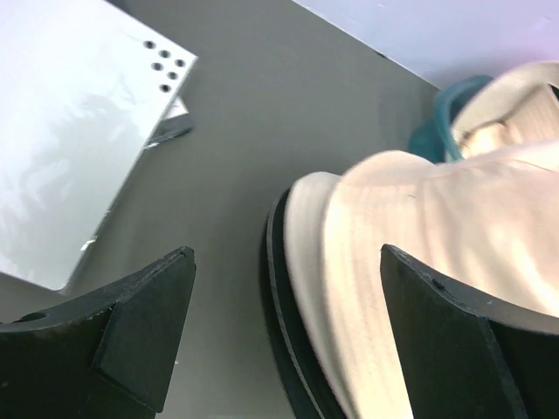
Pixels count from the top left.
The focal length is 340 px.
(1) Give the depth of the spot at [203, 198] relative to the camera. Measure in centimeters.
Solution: 33.5 cm or so.
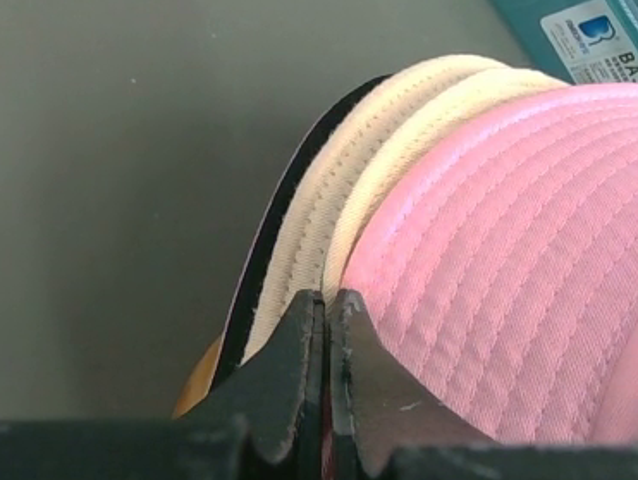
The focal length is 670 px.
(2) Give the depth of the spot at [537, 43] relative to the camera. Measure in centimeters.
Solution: 41.6 cm or so.
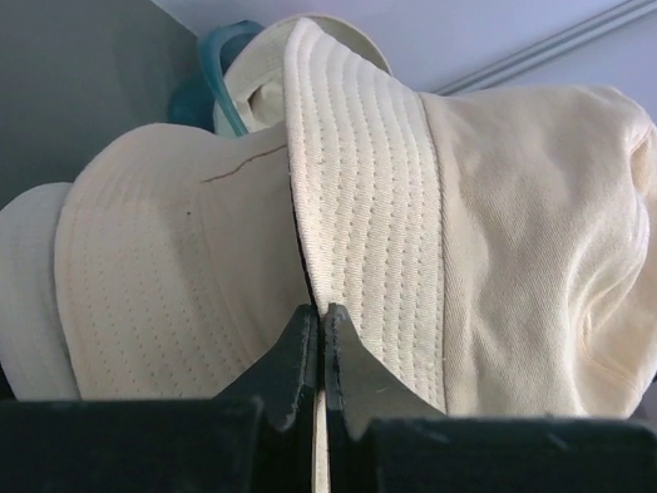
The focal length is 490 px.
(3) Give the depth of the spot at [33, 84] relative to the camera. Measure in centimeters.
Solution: 35.6 cm or so.
